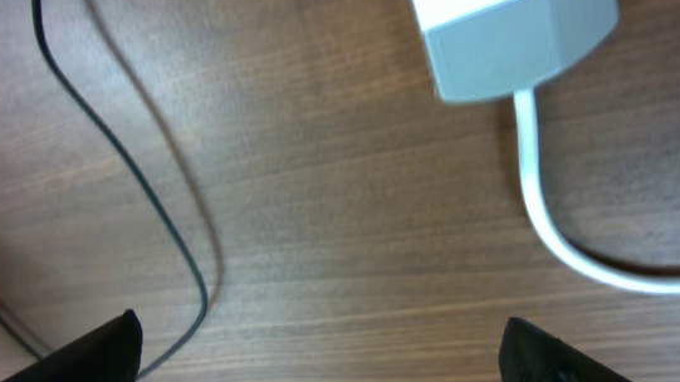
Prompt: pointing at the white adapter at (515,18): required horizontal and vertical move
Reply in plain English.
Response: Move 3 in to the right and 3 in up.

